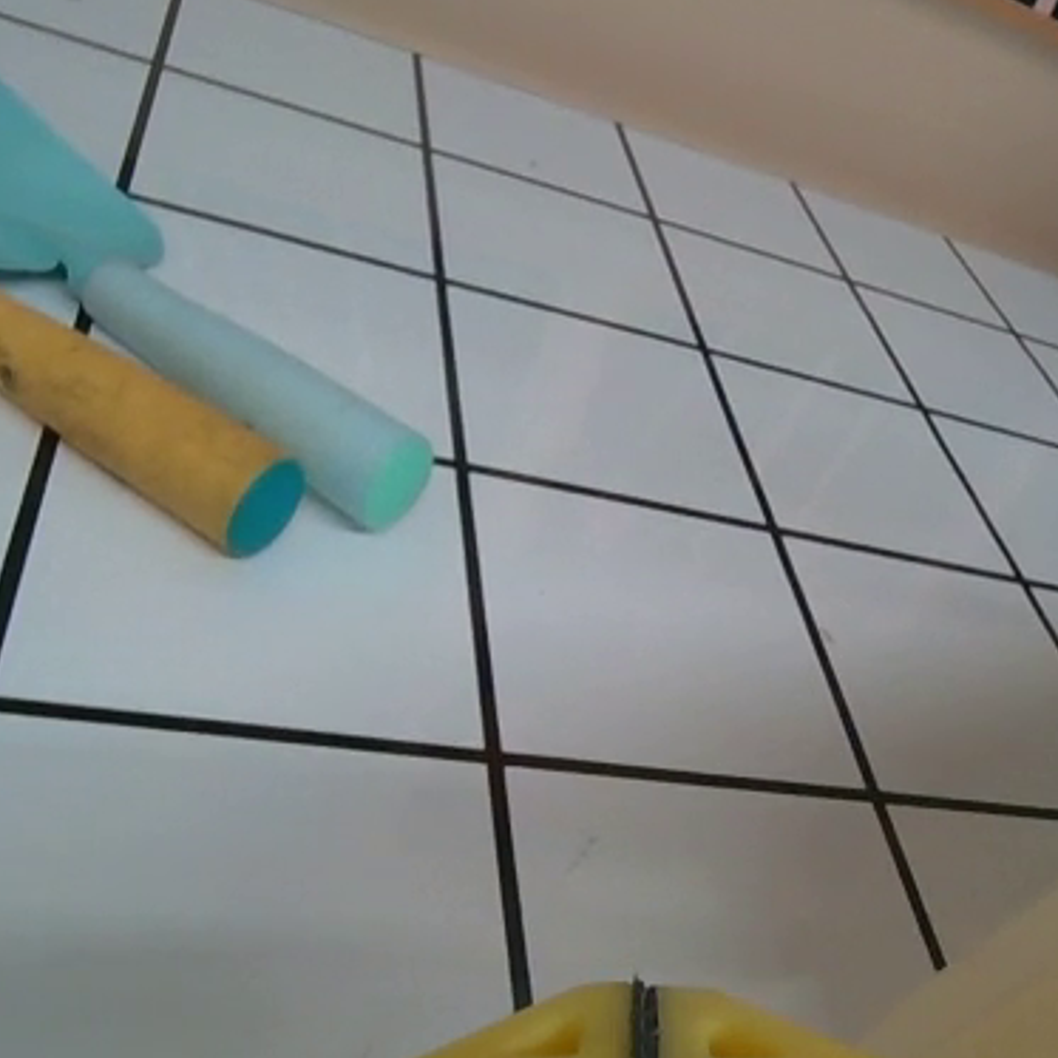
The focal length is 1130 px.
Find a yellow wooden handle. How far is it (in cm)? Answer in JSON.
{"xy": [197, 460], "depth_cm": 23.9}
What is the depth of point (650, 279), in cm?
43.8
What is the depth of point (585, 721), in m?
0.26
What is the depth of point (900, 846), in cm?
27.2
